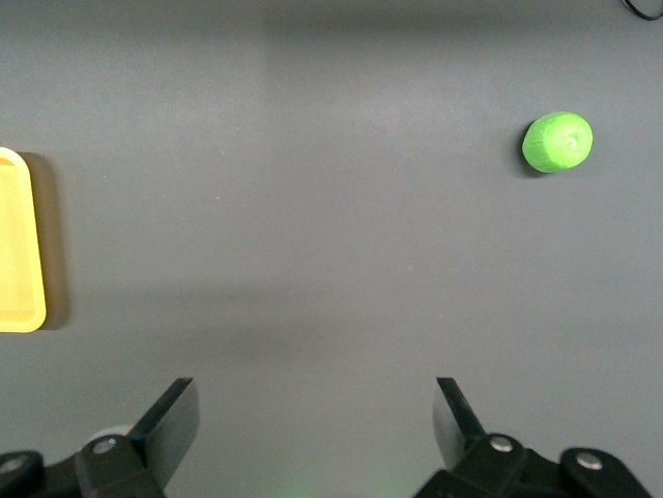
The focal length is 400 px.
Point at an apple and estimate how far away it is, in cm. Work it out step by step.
Location: (558, 141)
Endpoints: (549, 113), (564, 169)
Size in pixels = sqrt((564 - 549)**2 + (169 - 113)**2) = 58 px
Real size ~ 7.2 cm
Depth = focal length * real size / size in pixels = 400 * 7.2 / 58 = 49.7 cm
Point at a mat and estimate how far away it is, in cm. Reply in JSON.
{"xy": [313, 404], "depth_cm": 62.0}
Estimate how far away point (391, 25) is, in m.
0.51
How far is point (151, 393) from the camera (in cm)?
62.2
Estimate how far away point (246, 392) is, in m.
0.62
